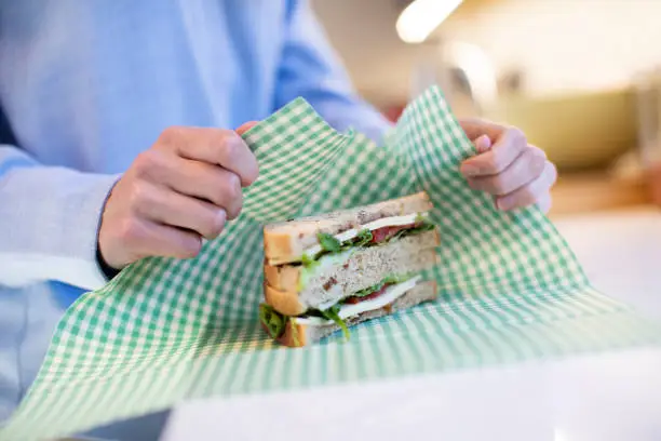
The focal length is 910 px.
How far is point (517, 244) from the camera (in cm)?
58.4
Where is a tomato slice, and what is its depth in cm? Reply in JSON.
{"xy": [388, 232], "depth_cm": 58.1}
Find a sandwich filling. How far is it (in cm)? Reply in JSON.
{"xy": [341, 306], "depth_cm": 55.1}
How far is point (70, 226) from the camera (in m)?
0.49
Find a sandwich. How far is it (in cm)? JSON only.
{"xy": [346, 268], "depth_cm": 56.0}
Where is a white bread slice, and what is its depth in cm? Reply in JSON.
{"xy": [347, 274], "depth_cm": 56.0}
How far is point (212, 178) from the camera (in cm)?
46.9
